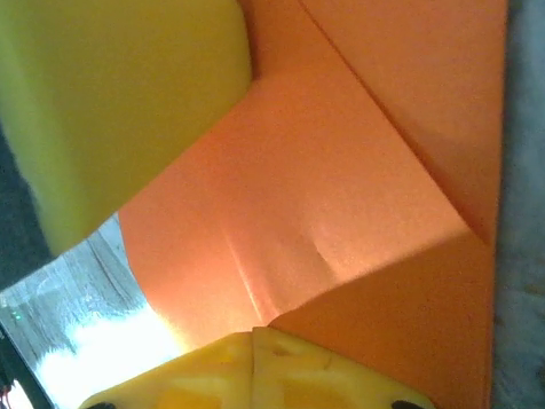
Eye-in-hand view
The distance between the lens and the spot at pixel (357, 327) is 7.4 centimetres.
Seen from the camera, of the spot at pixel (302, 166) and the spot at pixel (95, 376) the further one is the spot at pixel (95, 376).
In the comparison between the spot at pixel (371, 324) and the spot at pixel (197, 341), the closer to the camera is the spot at pixel (371, 324).
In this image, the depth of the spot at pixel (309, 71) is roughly 6.3 centimetres.
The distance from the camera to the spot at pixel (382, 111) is 5.8 centimetres.
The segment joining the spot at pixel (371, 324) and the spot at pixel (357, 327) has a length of 0.3 centimetres.
